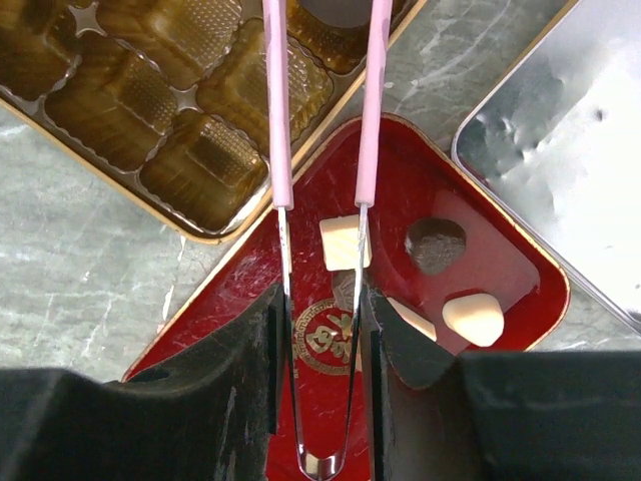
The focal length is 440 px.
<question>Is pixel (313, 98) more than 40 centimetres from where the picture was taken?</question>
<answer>no</answer>
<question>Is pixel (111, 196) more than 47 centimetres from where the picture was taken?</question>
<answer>no</answer>
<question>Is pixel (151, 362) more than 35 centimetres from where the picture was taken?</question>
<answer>no</answer>
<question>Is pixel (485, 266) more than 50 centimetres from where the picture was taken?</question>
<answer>no</answer>
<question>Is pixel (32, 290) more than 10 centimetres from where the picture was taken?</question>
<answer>yes</answer>
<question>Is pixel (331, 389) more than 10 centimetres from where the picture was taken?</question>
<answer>yes</answer>
